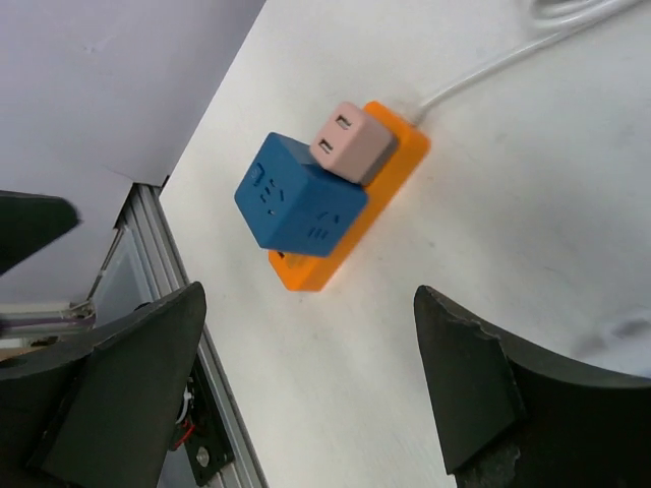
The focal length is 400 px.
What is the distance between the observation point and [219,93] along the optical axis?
1.582 feet

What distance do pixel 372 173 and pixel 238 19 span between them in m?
0.350

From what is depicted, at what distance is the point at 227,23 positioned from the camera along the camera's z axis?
1.591 feet

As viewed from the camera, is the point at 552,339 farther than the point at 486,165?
No

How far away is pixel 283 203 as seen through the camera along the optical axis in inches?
9.75

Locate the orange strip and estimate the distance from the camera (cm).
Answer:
(399,163), 27.4 cm

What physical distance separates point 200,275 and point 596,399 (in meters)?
0.465

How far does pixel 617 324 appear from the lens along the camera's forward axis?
0.204 metres

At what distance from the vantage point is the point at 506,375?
0.244 feet

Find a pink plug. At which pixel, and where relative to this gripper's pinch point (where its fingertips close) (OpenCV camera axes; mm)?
(351,140), offset (22, -81, 87)

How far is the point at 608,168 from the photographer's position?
0.213m

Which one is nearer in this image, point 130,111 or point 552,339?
point 552,339

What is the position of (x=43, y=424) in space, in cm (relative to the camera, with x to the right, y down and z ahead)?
(-4.7, 2.9, 6.5)

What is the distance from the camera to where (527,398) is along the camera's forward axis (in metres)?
0.067

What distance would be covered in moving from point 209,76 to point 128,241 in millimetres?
282

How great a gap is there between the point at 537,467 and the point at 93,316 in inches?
30.57

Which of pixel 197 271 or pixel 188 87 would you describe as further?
pixel 188 87

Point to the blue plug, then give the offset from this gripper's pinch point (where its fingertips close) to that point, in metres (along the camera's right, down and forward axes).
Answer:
[301, 202], offset (-0.009, -0.045, 0.095)

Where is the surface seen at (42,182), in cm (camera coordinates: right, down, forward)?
(-38.1, -9.1, 52.9)

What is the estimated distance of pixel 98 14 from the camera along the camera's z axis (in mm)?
418
